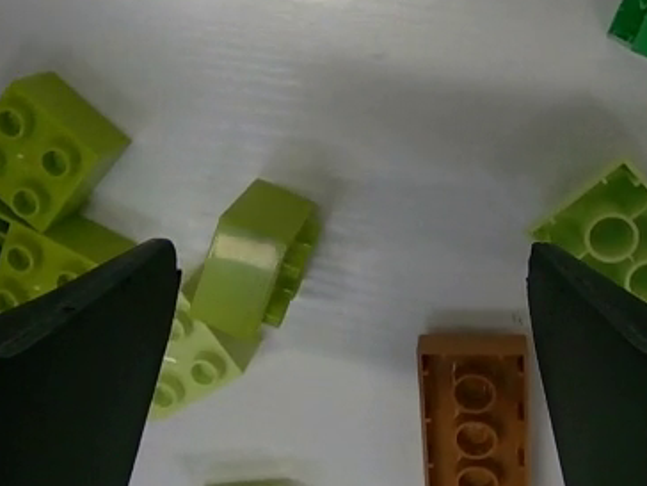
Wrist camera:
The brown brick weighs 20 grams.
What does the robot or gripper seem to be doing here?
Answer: It seems to be getting ready to pick up one of the toy bricks scattered on the surface.
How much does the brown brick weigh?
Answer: The brown brick weighs 20 grams.
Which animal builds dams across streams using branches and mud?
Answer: Beavers build dams across streams using branches and mud.
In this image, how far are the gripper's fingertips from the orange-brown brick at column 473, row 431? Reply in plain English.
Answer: The separation between the fingertips and the orange-brown brick at column 473, row 431 measures 3.7 inches.
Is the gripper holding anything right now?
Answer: No, the dark gripper fingers are open with nothing gripped between them.
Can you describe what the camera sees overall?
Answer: Several toy building bricks are scattered on a pale, slightly shiny surface, seen from above between two dark gripper fingers. Most of the bricks are light green, with a brown one lying upside down near the bottom and a bit of a darker green one in the top right corner.
